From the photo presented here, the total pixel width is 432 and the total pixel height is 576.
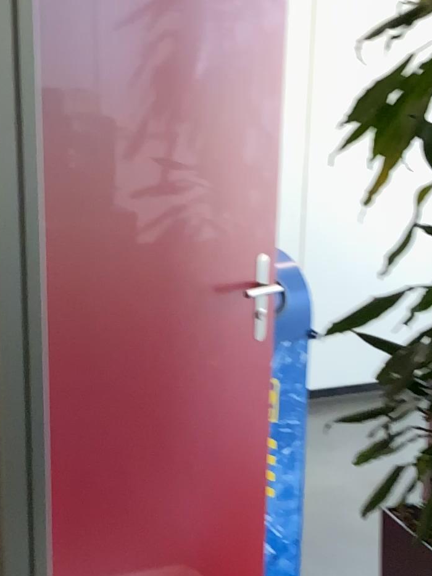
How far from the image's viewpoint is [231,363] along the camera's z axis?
101 inches

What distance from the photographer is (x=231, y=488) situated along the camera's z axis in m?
2.66

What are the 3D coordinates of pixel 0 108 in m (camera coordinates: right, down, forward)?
(-0.39, -0.32, 1.77)

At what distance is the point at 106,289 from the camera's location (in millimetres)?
2192

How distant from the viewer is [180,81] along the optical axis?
7.40ft

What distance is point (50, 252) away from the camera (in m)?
2.05

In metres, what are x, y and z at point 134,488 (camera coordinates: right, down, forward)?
(-0.20, 0.48, 2.36)

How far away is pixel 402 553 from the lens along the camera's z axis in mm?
1954

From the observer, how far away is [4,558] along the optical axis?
2033mm

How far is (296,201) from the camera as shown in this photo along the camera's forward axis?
4.70m

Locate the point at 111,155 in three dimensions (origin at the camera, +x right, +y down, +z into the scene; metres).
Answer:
(-0.23, -0.29, 2.13)

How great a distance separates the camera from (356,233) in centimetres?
469
